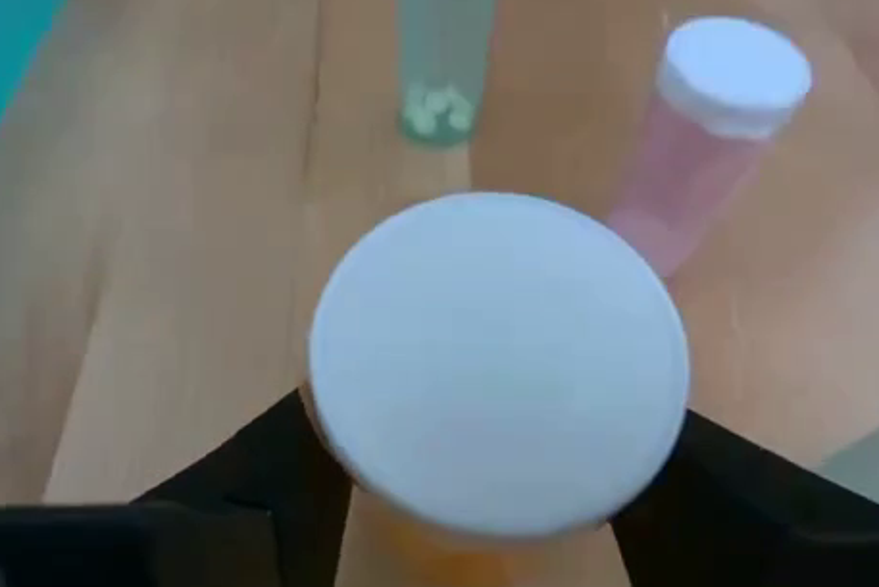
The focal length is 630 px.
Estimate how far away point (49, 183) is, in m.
0.175
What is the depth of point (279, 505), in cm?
6.3
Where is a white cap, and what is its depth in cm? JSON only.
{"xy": [501, 370], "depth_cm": 7.5}
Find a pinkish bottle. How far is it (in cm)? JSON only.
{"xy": [735, 70], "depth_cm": 11.8}
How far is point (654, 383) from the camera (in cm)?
7.4
